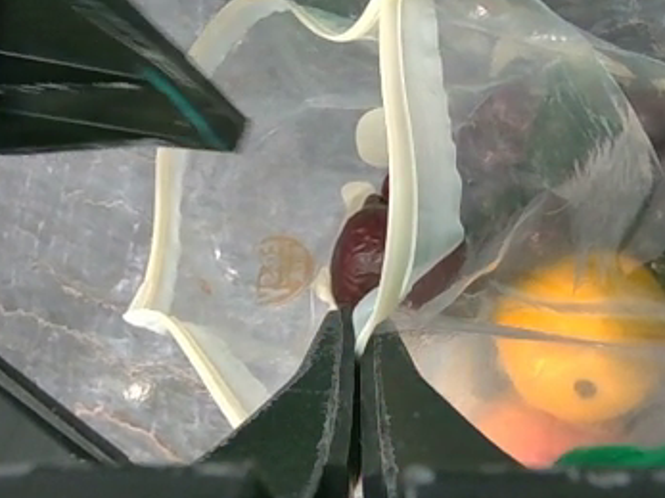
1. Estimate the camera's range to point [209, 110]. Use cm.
22.4 cm
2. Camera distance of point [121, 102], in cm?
21.7 cm
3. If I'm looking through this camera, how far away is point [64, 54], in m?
0.200 m
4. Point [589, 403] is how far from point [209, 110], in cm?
17.0 cm
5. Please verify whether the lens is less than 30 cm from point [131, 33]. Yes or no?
Yes
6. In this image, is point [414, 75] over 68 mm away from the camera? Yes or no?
Yes
